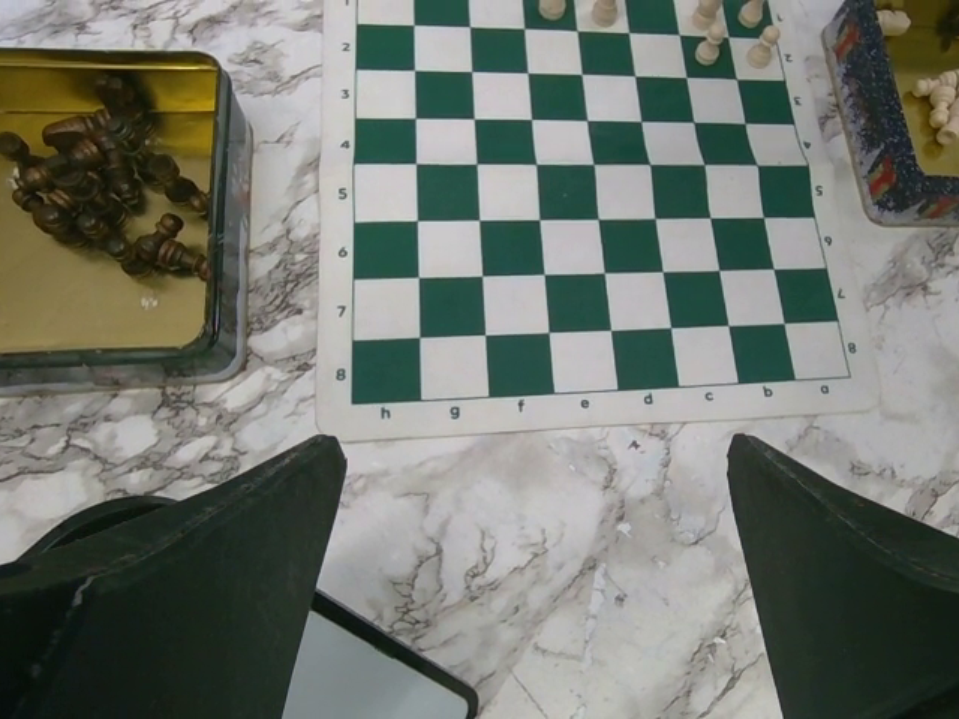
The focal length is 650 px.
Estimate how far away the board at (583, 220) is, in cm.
41.8
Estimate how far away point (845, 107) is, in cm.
45.7
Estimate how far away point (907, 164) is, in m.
0.40
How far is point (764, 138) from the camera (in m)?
0.44
